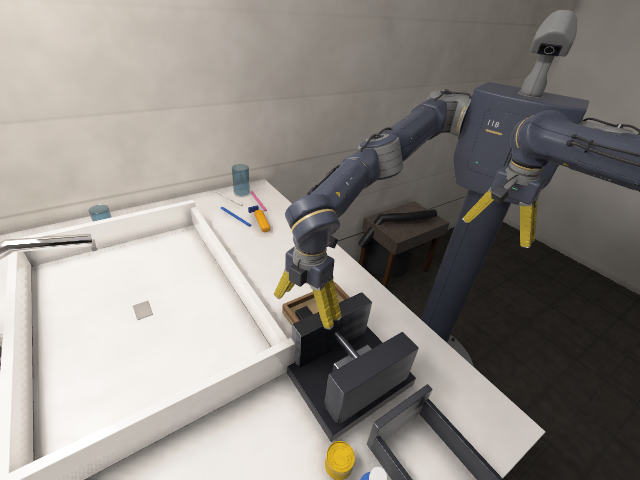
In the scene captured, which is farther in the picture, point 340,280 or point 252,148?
point 252,148

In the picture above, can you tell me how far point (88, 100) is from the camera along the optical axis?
1.082m

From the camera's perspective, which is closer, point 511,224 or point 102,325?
point 102,325

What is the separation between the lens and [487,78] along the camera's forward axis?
84.85 inches

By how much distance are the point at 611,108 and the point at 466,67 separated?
1.123 metres

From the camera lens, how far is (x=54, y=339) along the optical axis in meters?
0.825

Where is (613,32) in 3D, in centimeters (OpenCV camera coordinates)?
(185.4, -131.1, 215.4)

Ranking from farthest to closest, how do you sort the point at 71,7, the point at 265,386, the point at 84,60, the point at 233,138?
the point at 233,138 → the point at 84,60 → the point at 71,7 → the point at 265,386

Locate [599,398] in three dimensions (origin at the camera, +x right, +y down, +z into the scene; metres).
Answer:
(1.428, 0.810, 1.742)

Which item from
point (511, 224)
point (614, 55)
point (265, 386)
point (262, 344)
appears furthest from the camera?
point (511, 224)

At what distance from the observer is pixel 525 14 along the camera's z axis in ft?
6.686

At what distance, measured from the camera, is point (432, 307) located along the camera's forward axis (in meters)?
1.527

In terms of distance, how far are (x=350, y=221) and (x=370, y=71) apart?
33.81 inches

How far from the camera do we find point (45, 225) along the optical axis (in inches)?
47.22

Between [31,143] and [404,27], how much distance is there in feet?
5.149

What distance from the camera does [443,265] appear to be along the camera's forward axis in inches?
55.78

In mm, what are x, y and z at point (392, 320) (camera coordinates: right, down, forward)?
(204, 227, 962)

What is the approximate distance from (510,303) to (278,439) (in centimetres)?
206.8

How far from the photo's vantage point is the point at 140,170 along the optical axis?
128.1 centimetres

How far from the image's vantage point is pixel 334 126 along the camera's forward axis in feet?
5.512

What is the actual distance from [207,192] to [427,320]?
3.756 ft

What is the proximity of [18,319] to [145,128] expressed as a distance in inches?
28.72

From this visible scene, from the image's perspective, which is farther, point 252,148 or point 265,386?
point 252,148
